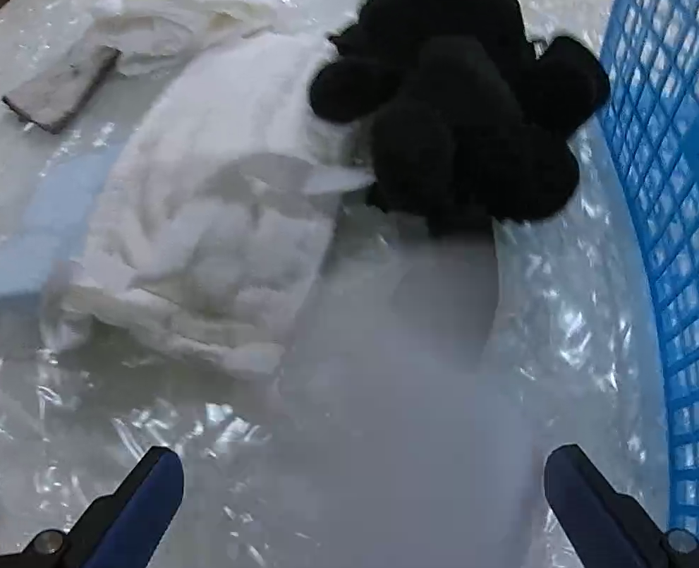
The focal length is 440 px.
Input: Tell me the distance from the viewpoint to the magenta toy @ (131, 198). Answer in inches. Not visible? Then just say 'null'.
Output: null
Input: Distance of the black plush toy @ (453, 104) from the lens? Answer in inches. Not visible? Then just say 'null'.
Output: 3.8
